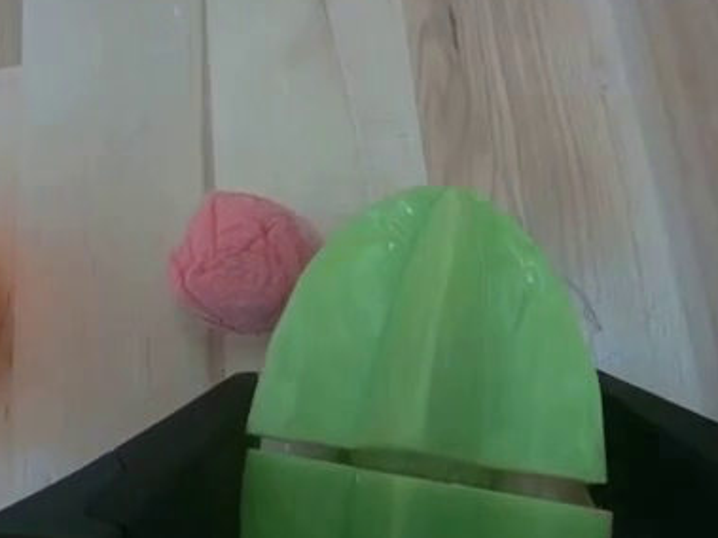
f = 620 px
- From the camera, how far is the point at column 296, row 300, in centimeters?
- 8.9 centimeters or so.
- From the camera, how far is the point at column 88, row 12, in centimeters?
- 14.0 centimeters or so.
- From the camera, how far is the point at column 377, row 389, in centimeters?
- 7.8 centimeters or so.
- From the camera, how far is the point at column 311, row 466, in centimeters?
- 7.7 centimeters or so.
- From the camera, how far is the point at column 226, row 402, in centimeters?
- 9.1 centimeters or so.
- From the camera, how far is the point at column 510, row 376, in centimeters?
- 7.9 centimeters or so.
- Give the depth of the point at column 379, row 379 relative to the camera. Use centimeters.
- About 7.9 centimeters.
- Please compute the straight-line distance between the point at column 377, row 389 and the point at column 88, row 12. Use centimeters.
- approx 11.5 centimeters
